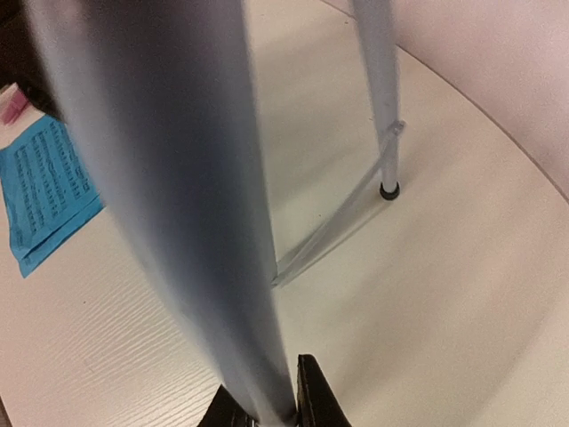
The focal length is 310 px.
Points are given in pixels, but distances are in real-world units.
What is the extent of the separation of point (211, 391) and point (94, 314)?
0.438 feet

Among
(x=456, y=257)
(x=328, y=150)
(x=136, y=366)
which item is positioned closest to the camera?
(x=136, y=366)

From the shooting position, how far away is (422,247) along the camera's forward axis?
0.27 m

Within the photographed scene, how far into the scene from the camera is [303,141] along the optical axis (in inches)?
12.70

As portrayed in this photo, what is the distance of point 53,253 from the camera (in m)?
0.27

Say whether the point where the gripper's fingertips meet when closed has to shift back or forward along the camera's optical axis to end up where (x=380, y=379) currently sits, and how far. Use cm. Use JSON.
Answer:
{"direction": "forward", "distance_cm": 12.8}

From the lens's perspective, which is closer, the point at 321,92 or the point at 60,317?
the point at 60,317

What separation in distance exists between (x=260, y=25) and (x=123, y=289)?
42.8 cm

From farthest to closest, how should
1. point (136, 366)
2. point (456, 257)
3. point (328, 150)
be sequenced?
point (328, 150) → point (456, 257) → point (136, 366)

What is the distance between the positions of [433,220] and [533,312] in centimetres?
15.8

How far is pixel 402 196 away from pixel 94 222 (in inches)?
12.73

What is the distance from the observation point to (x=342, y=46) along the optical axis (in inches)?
15.75

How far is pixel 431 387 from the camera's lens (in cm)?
21.4

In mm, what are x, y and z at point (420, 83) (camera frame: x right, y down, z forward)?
(198, -182, 367)

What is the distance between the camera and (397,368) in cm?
22.4

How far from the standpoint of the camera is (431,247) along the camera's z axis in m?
0.27

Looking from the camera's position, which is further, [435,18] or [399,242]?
[435,18]

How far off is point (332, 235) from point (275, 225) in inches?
2.09

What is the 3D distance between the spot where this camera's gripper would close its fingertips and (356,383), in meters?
0.17

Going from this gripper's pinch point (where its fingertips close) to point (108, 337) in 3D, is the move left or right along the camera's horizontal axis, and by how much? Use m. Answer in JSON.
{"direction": "left", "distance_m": 0.156}

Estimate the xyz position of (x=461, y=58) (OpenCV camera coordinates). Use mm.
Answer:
(261, -221, 342)

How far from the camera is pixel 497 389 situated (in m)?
0.20

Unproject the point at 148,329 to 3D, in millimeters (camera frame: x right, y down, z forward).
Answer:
(-115, 103, 242)

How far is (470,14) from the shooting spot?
28.5cm

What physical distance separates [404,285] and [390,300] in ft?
0.06

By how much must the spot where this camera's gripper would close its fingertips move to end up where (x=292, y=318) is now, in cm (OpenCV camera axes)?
(1.3, 3.6, 15.3)
